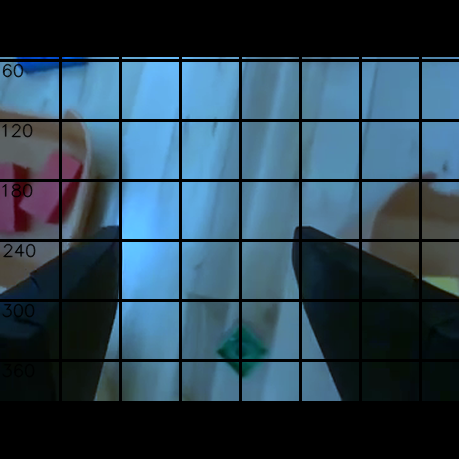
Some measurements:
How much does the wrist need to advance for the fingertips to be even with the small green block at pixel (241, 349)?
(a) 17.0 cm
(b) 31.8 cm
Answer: a
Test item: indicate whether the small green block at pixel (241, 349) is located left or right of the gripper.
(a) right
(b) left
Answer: a
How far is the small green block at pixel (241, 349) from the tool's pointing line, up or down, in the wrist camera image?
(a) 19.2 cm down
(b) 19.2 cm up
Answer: a
